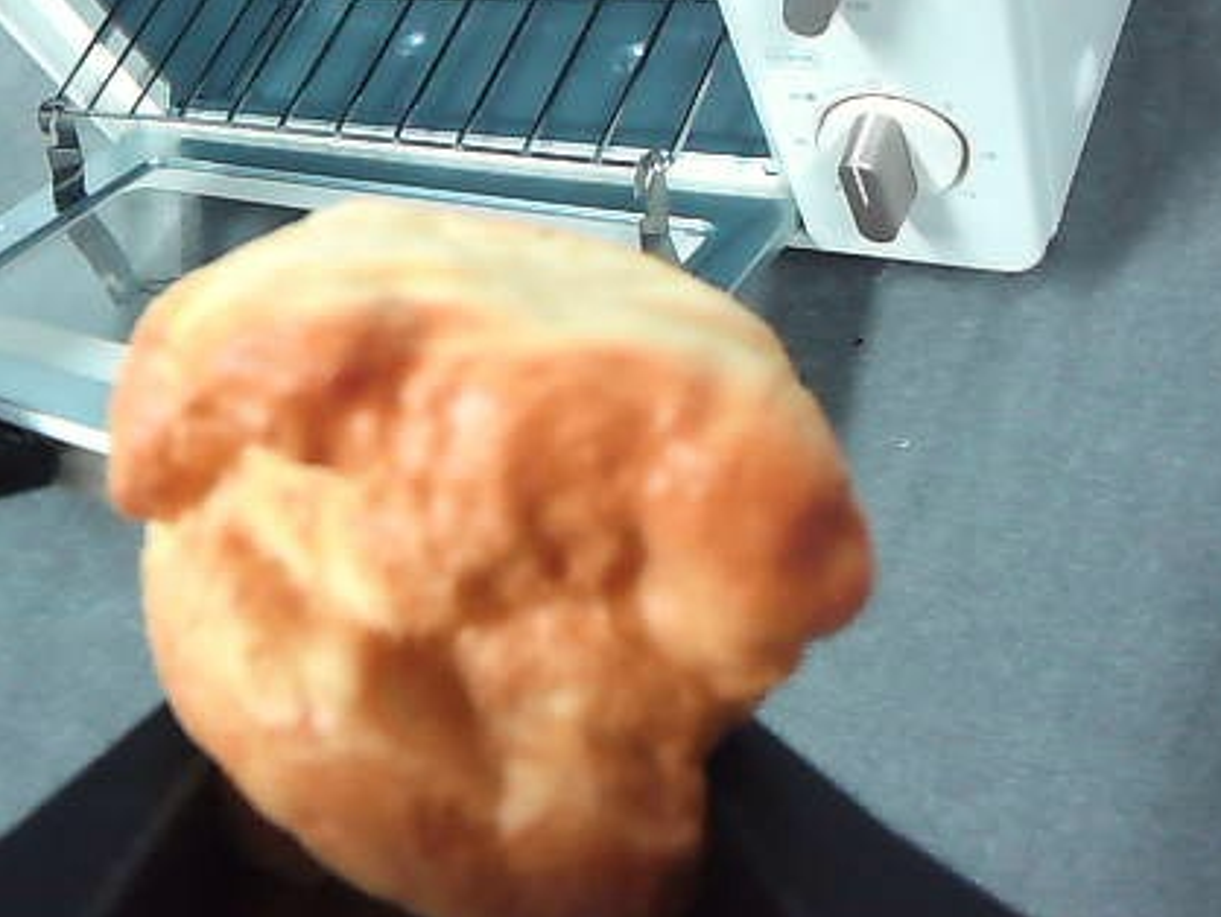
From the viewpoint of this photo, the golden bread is 77 millimetres away.
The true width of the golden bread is 46 millimetres.
